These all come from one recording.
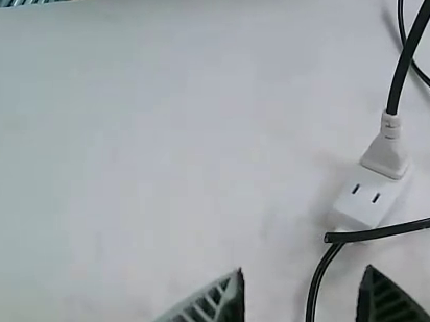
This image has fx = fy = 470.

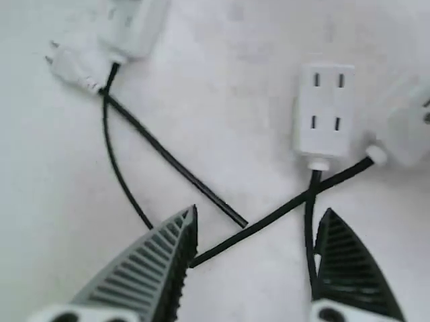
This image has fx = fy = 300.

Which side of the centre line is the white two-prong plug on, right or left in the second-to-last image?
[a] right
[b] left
[a]
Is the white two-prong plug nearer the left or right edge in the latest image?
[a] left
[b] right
[a]
